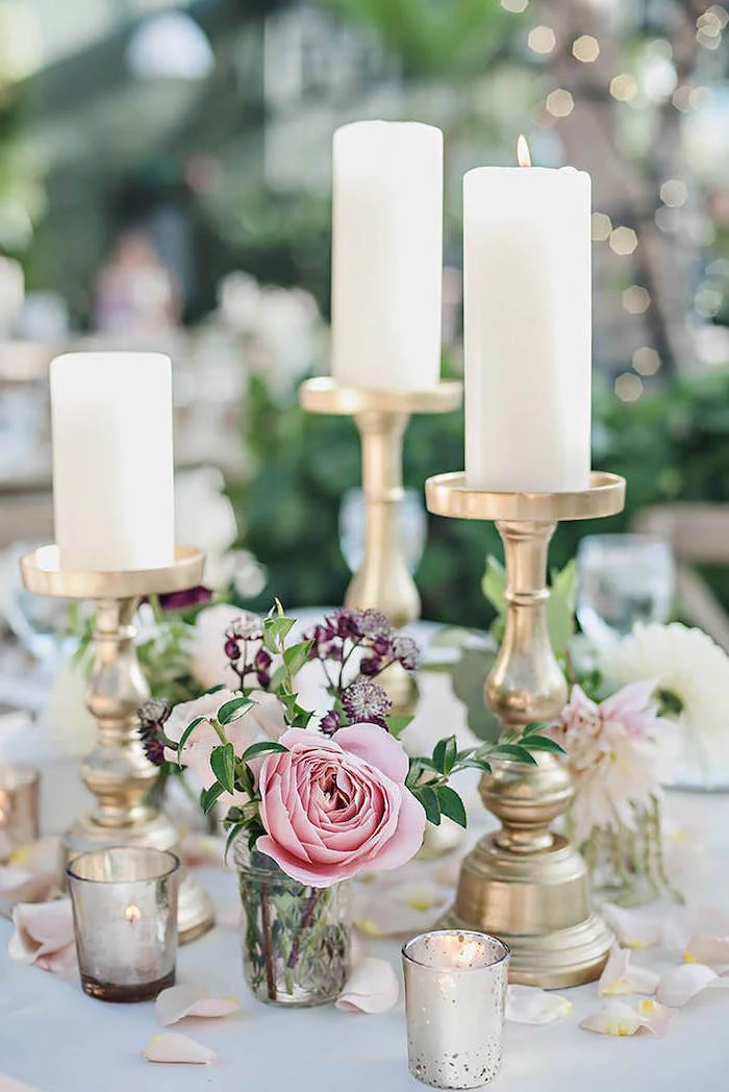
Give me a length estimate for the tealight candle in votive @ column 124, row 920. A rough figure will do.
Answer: About 3 inches.
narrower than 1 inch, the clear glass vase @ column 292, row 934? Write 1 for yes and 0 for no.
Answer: 0
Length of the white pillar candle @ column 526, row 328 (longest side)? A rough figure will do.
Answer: About 7 inches.
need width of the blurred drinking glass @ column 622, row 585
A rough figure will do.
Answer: About 3 inches.
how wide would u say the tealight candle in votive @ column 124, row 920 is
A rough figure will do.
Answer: About 2 inches.
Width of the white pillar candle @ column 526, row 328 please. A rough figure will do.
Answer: About 3 inches.
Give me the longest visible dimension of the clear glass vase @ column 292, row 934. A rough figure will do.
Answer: About 4 inches.
